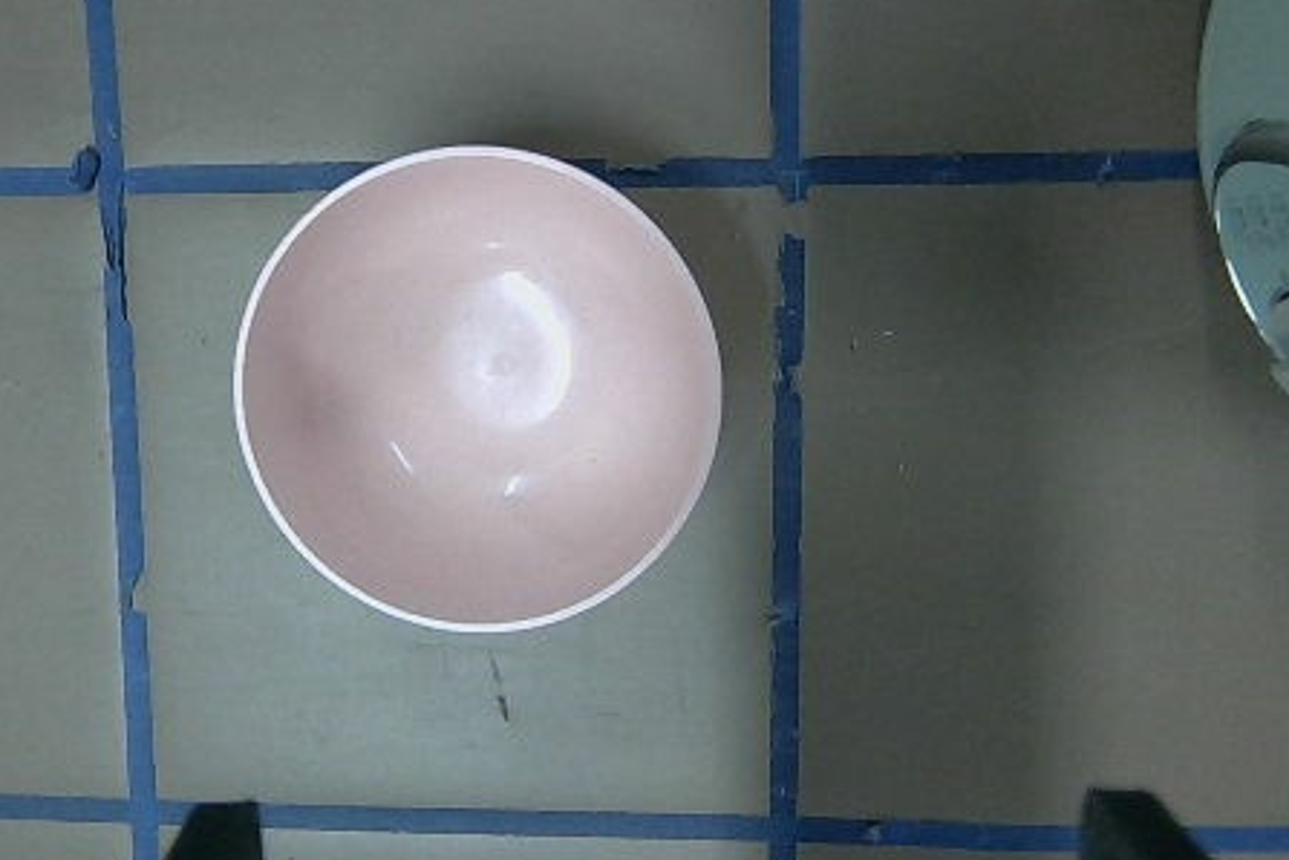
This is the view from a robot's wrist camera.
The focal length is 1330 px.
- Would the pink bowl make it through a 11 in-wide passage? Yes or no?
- Yes.
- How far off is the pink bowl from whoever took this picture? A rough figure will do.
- 18 in.
